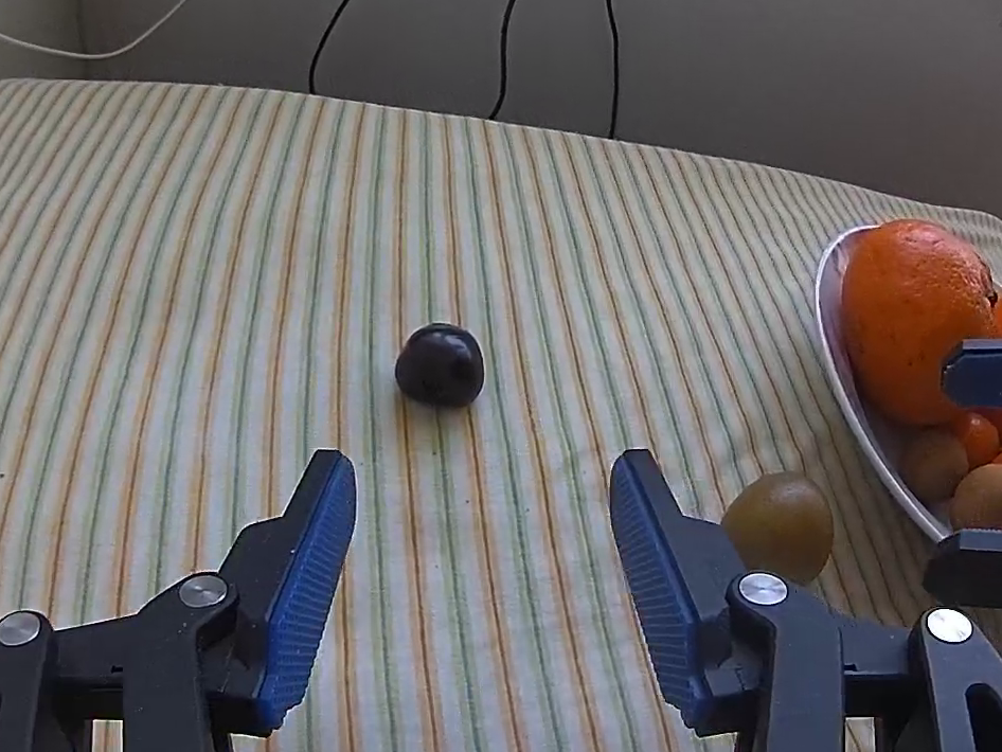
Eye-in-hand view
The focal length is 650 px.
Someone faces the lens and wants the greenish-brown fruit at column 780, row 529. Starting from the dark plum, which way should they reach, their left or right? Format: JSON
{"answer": "left"}
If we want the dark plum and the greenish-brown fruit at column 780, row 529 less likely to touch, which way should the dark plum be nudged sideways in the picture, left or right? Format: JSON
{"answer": "left"}
